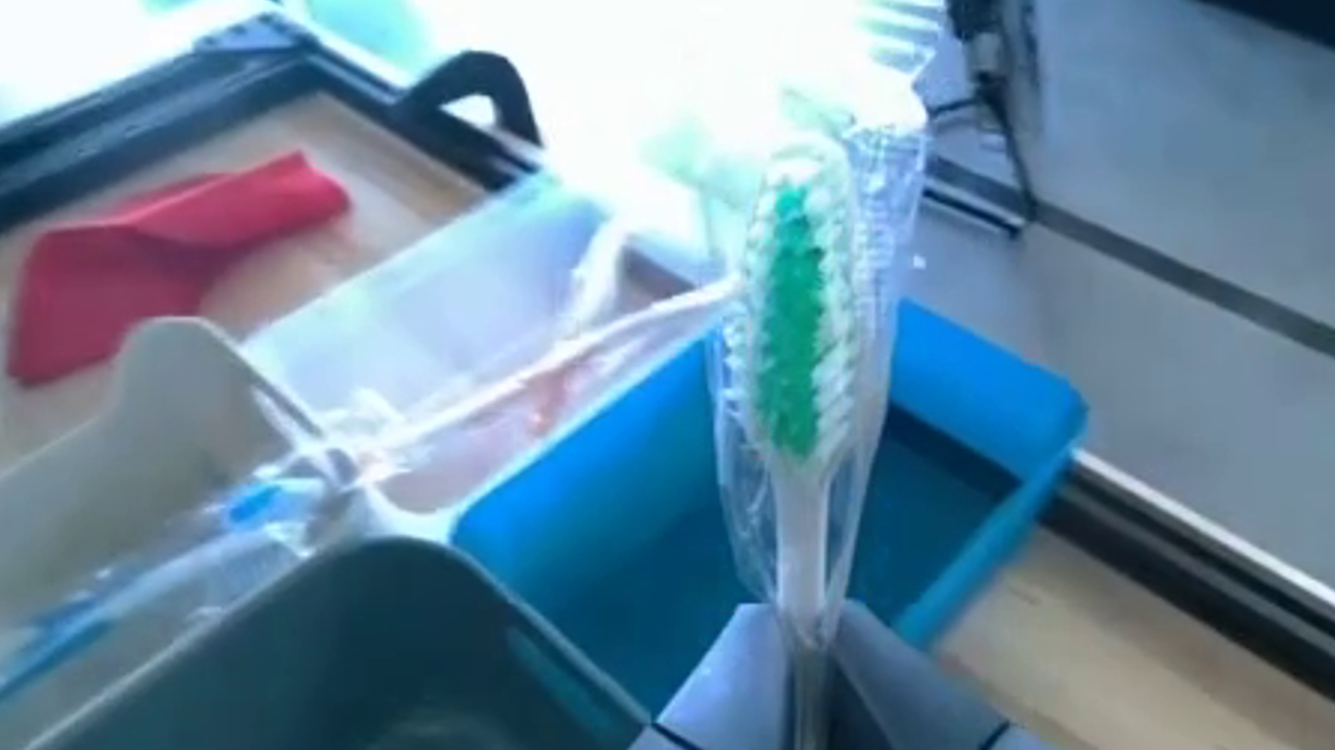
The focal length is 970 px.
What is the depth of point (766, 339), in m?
0.08
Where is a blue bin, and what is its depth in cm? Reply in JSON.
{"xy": [595, 530], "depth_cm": 34.7}
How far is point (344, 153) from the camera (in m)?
0.55
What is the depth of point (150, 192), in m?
0.54
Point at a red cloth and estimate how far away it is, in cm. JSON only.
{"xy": [123, 267], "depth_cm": 45.1}
